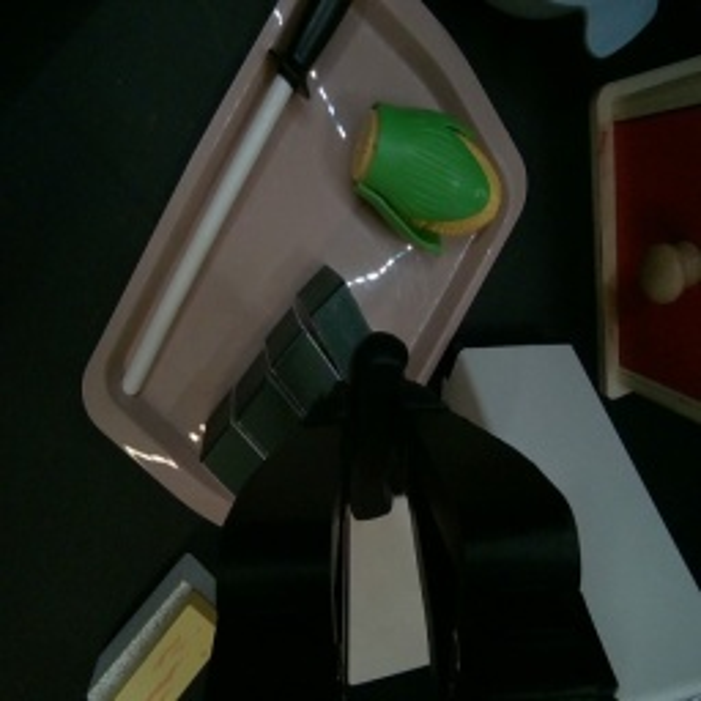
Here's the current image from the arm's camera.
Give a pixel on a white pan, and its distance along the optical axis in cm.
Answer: not found
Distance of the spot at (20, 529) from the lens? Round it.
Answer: 24cm
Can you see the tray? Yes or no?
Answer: yes
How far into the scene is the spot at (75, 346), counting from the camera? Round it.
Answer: 23cm
